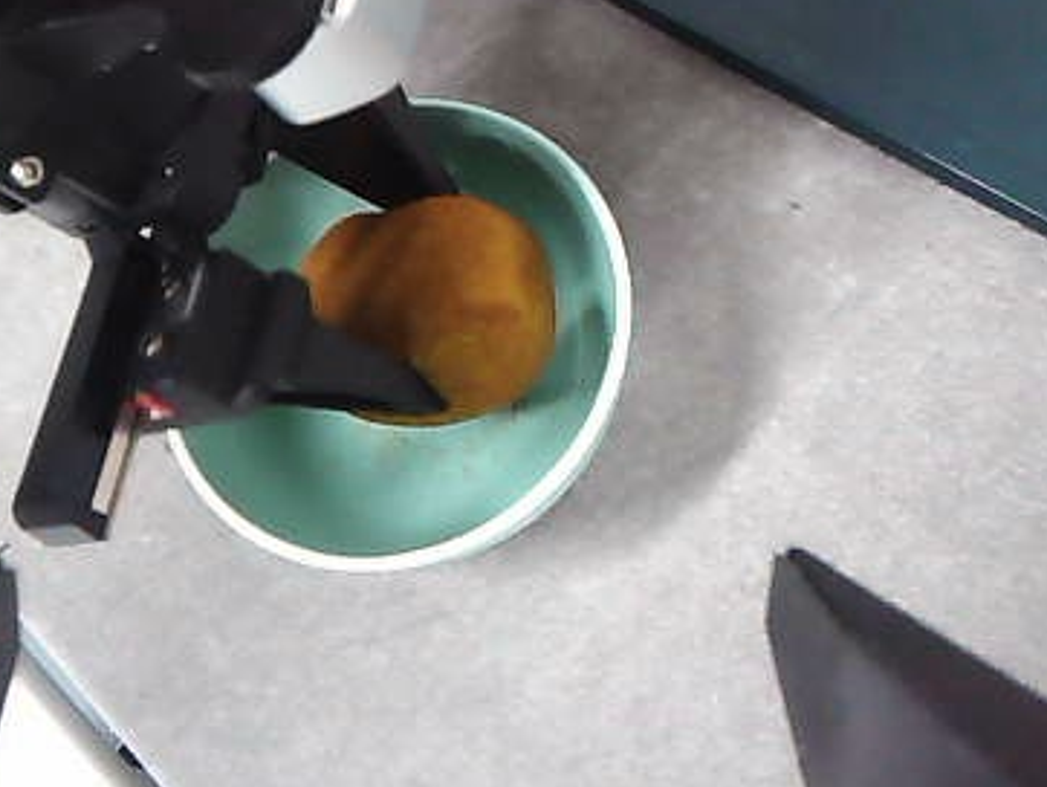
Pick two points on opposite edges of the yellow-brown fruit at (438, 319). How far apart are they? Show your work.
True size ≈ 5.2 cm
Opposite edges: (409, 202), (463, 418)
Size in pixels = sqrt((463 - 409)^2 + (418 - 202)^2) = 223 px
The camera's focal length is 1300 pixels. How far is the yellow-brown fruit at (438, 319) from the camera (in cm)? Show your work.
Distance from the camera = focal length * true size / size in pixels = 1300 * 5.2 / 223 = 30.3 cm
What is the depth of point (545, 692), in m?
0.32
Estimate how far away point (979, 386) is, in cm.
31.5
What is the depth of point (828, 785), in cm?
10.8
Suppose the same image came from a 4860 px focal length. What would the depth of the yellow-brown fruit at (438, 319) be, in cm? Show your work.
Distance from the camera = focal length * true size / size in pixels = 4860 * 5.2 / 223 = 113.3 cm
